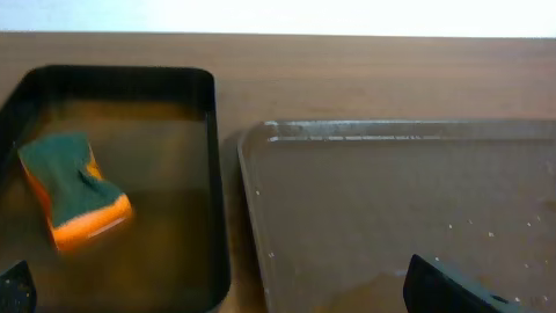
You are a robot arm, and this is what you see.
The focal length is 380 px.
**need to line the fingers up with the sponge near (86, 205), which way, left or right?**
Confirmed: left.

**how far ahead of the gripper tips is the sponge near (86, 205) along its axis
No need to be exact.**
Looks like 14 centimetres.

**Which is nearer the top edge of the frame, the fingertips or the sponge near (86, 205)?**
The sponge near (86, 205) is closer to the top edge than the fingertips.

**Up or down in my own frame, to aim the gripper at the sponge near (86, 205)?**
Move down.

